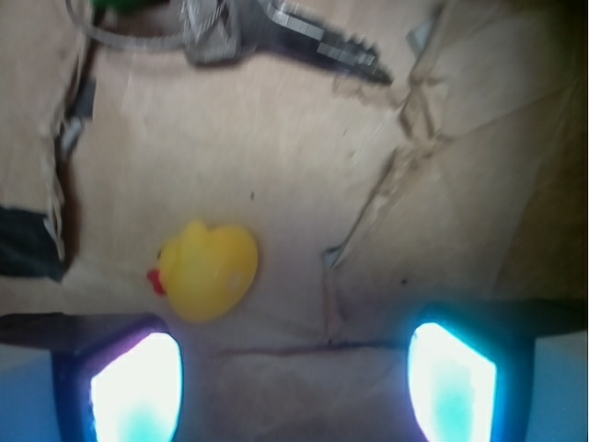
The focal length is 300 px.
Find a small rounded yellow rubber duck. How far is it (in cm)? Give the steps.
Location: (207, 269)
Edge pixels: (169, 300), (249, 231)
Apparent span = sqrt((249 - 169)^2 + (300 - 231)^2) = 106 px
True span: about 3.3 cm
Distance = focal length * true span / apparent span = 300 * 3.3 / 106 = 9.3 cm
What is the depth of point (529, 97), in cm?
9.2
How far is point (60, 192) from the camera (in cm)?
9.7
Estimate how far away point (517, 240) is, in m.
0.101
